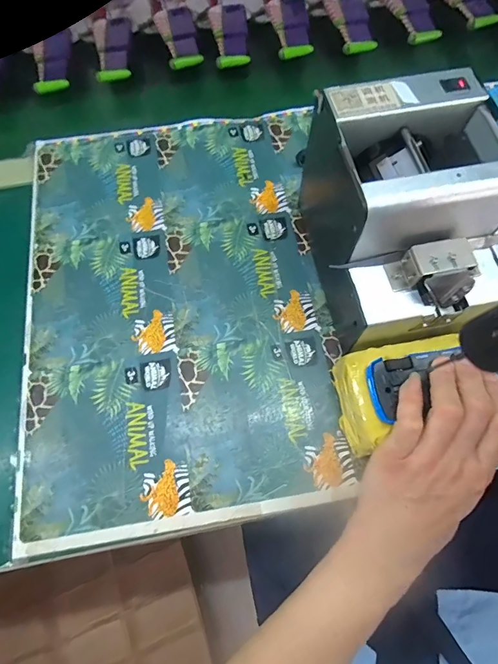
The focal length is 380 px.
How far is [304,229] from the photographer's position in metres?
0.42

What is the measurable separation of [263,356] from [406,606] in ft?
1.15

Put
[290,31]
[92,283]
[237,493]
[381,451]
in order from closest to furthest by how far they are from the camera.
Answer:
[381,451] → [237,493] → [92,283] → [290,31]

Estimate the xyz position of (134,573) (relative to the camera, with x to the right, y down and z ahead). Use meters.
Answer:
(-0.241, 0.509, 0.802)

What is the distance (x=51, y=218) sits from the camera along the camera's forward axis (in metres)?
0.43

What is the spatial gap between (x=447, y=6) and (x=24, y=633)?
133.5 cm

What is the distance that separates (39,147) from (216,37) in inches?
11.05

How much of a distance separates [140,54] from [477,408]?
610mm

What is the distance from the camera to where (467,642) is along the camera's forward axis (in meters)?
0.40

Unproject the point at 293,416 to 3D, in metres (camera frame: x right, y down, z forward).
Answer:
(0.040, 0.077, 0.345)

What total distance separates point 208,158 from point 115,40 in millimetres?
231

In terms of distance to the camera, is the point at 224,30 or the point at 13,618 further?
the point at 13,618

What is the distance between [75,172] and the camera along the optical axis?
0.45 m

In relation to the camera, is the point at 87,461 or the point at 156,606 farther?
the point at 156,606

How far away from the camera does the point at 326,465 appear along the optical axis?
330mm

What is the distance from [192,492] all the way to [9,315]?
0.968ft

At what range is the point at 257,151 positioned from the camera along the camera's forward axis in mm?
464

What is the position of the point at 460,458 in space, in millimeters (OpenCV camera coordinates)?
(151, 91, 272)

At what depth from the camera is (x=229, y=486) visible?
32.4 cm

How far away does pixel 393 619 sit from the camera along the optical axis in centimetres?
43.7

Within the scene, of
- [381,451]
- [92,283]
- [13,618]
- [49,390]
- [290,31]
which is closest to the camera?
[381,451]

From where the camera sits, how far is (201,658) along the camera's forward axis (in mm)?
784

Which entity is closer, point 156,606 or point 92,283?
point 92,283
